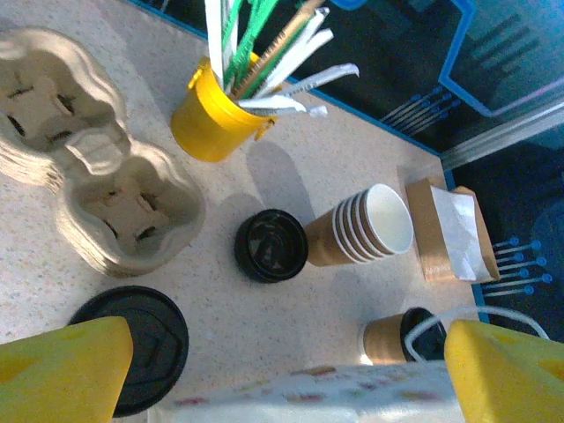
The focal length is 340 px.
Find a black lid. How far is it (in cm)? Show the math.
Position in the image: (270, 246)
Endpoints: (233, 246), (307, 246)
Span in pixels = 307 - 233 = 74 px
Physical span ≈ 9.7 cm
Distance from the camera = focal length × physical span / span in pixels = 340 × 9.7 / 74 = 44.6 cm
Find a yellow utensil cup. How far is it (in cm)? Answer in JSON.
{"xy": [216, 119], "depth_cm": 37.7}
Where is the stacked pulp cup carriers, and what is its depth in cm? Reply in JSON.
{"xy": [124, 212], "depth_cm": 31.7}
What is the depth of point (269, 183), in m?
0.504
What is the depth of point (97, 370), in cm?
7.9
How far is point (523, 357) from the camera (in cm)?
6.8
